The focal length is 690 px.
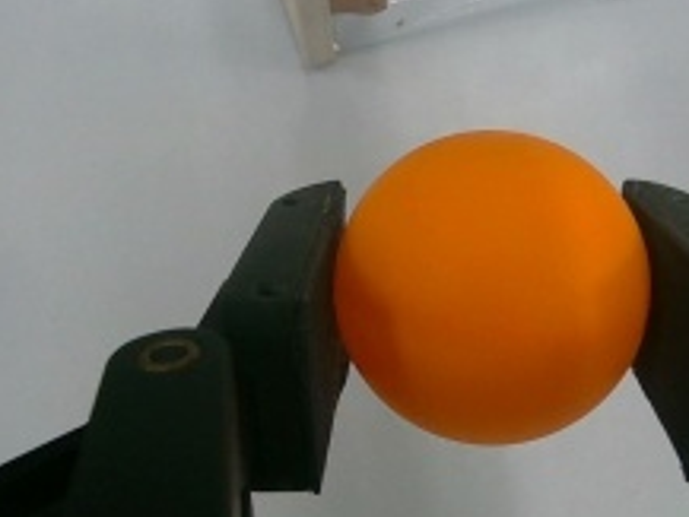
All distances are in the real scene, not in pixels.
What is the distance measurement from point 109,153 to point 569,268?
207 mm

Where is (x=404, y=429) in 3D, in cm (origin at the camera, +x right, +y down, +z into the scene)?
(2.0, 5.6, 22.7)

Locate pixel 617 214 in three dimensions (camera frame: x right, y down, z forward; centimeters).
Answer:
(3.8, -0.6, 9.1)

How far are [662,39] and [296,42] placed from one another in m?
0.121

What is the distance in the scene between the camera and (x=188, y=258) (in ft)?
0.810

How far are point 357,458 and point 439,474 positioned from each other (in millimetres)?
28

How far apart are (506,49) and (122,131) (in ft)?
0.452

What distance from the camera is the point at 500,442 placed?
95 mm

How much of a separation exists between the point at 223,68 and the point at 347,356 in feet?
0.560

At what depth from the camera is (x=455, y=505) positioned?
0.222 m

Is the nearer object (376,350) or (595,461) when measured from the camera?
(376,350)

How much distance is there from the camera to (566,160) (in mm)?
94

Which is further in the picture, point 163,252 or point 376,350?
point 163,252

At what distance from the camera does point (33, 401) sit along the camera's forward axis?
0.838 feet

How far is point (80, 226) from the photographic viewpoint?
0.256 metres

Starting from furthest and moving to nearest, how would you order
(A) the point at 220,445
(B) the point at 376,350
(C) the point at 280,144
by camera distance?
(C) the point at 280,144 > (B) the point at 376,350 > (A) the point at 220,445

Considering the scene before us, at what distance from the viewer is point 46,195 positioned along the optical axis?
0.852 ft

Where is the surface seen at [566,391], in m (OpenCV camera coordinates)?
(0.029, 0.017, 0.087)

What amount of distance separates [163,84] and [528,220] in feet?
0.641

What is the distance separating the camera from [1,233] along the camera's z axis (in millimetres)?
262

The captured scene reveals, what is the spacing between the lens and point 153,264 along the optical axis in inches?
9.82

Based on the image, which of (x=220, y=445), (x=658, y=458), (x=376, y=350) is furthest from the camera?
(x=658, y=458)

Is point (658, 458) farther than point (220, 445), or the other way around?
point (658, 458)
